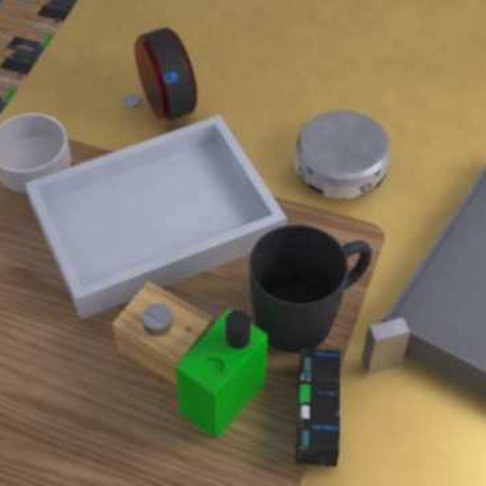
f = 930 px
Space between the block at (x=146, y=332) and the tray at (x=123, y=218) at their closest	1.6 cm
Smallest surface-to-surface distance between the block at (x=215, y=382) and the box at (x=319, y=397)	2.6 cm
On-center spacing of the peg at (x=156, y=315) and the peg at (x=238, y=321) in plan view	7.0 cm
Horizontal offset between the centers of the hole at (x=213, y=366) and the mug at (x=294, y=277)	10.5 cm
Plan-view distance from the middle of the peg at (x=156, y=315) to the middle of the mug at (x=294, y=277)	11.2 cm
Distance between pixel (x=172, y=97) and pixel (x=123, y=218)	12.2 cm
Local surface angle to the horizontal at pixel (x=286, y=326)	86°
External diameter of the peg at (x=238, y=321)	1.8 cm
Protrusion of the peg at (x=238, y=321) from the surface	2.4 cm
